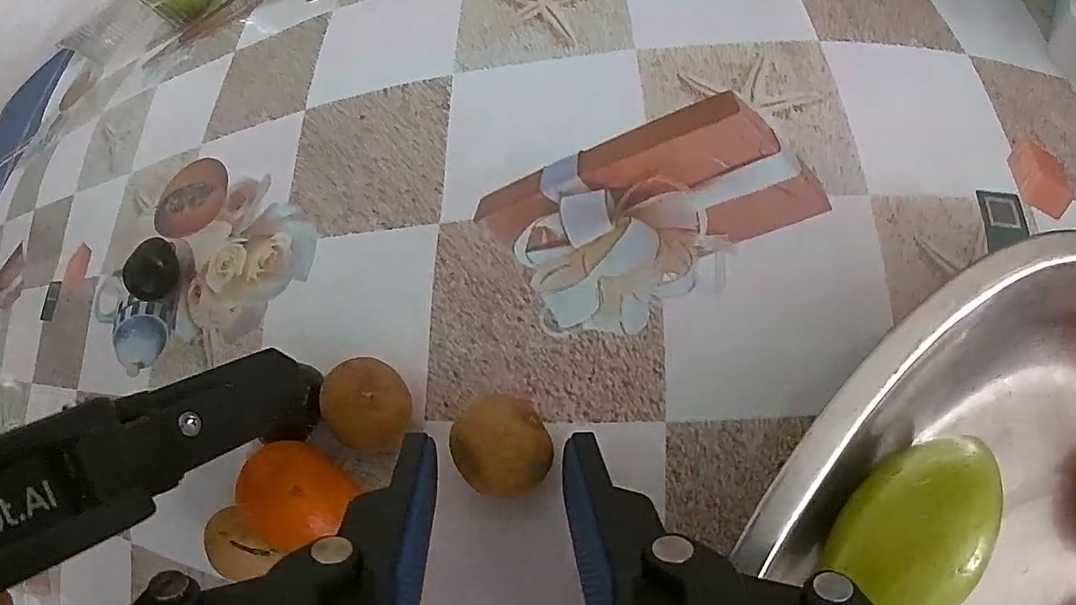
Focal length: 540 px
To list the green fruit at pixel 916,519 ahead of the brown round fruit at pixel 500,445 when naming things across the image from one edge to the other, which edge, left or right, do you begin at?
right
With one ping from a sonar on the camera, would it pick up the echo off the brown round fruit at pixel 500,445 after the one off the green fruit at pixel 916,519?
yes
Does reaching the green fruit at pixel 916,519 with the camera take a longer move than reaching the brown round fruit at pixel 500,445?
no
Sweeping your eyes across from the right edge, would the steel plate at pixel 849,409 be seen before or after the midpoint?
before
An instruction says 'move ___ from the brown round fruit at pixel 500,445 to reach the green fruit at pixel 916,519' in the camera's view. Which word would make it wrong, right or left?
left
